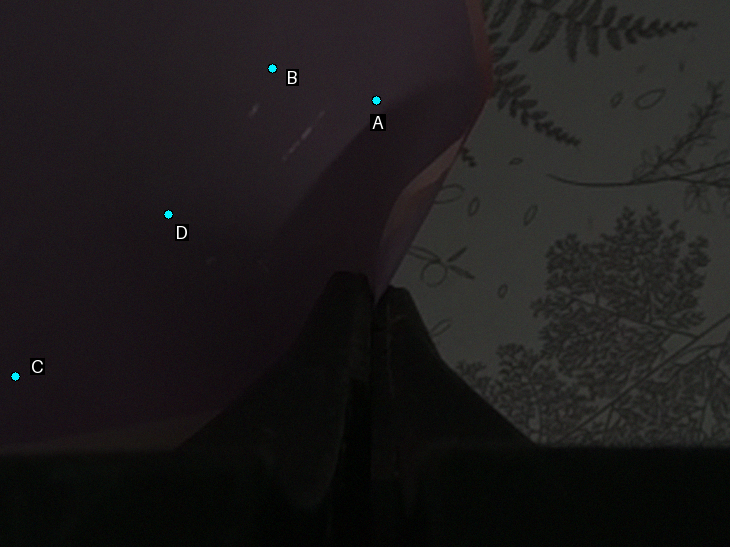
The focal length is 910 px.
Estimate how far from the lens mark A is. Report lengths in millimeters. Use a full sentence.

From where the picture was taken, mark A is about 220 mm away.

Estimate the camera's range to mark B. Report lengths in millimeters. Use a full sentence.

Along the camera's viewing axis, mark B is 214 mm out.

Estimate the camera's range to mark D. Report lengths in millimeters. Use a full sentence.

The distance between the lens and mark D is 221 mm.

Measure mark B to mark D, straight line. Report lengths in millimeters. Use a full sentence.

The distance from mark B to mark D is 44 mm.

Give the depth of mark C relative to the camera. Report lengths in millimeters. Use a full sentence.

The camera is separated from mark C by 227 mm.

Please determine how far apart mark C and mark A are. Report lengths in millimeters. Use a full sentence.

The real-world distance between mark C and mark A is approximately 112 mm.

